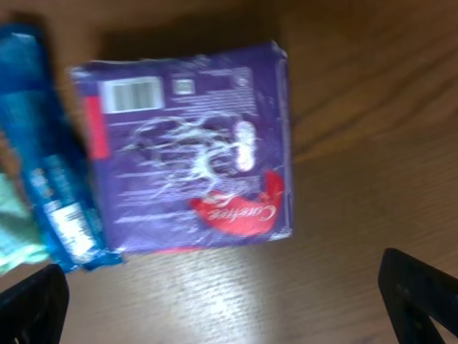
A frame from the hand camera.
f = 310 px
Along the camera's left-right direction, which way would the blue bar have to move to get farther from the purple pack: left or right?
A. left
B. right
A
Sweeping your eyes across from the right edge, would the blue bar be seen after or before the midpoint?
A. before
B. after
B
